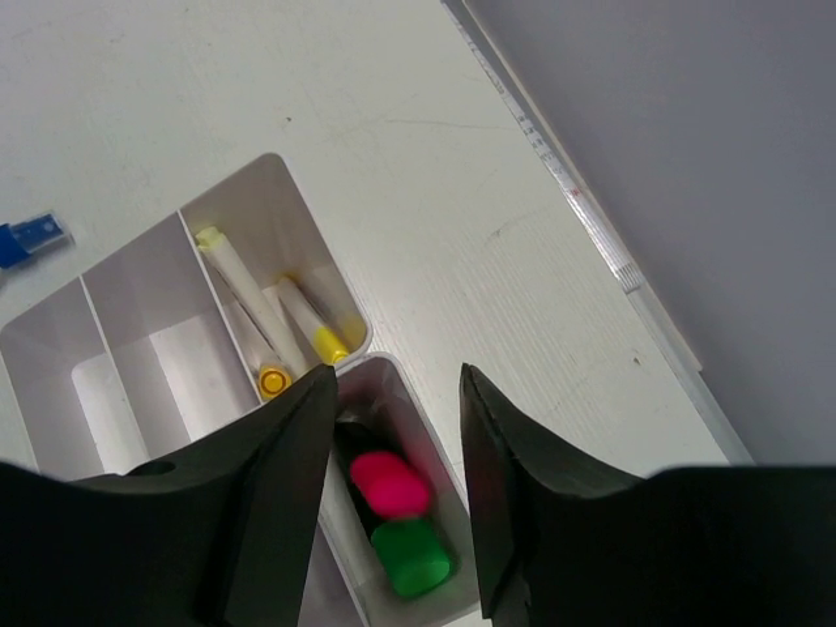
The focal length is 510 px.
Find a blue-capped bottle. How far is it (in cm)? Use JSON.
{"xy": [24, 238], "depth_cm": 29.5}
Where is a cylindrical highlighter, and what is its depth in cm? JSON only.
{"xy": [329, 346], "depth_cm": 23.2}
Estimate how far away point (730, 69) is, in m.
0.277
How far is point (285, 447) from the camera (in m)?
0.092
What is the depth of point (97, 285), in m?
0.231
